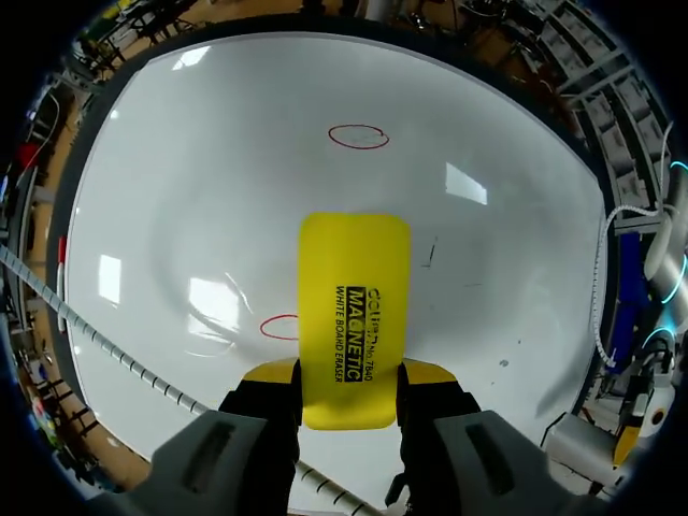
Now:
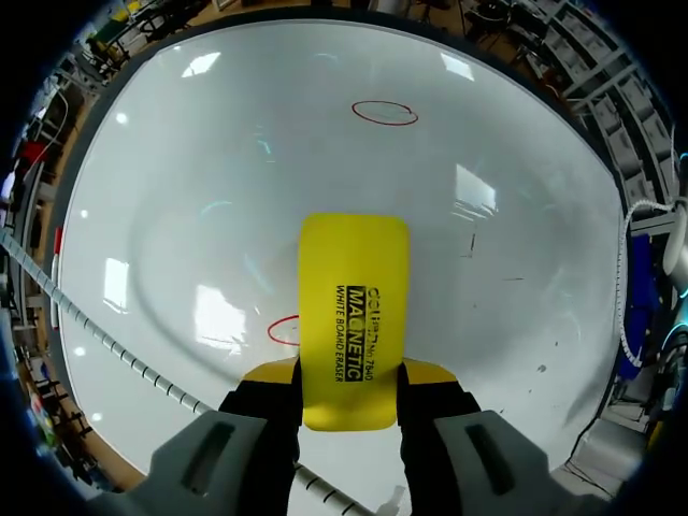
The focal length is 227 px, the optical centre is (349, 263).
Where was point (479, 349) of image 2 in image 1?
[449, 345]
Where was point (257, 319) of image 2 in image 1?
[249, 316]
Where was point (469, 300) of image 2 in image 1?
[439, 300]
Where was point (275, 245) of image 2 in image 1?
[263, 251]
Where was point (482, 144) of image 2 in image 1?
[460, 152]
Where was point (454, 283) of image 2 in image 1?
[424, 284]
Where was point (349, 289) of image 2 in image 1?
moved
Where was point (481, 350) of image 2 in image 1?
[450, 346]
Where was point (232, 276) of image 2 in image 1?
[225, 278]
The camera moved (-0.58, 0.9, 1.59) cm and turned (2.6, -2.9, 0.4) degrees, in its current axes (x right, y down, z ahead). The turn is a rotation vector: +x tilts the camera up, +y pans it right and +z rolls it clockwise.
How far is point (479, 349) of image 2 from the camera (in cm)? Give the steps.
Same point in image 1: (449, 345)
Lens distortion: too large to triangulate
Depth by eye ≈ 12.8 cm
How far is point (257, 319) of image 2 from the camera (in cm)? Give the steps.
Same point in image 1: (249, 316)
Lens distortion: too large to triangulate
Depth by eye ≈ 12.0 cm
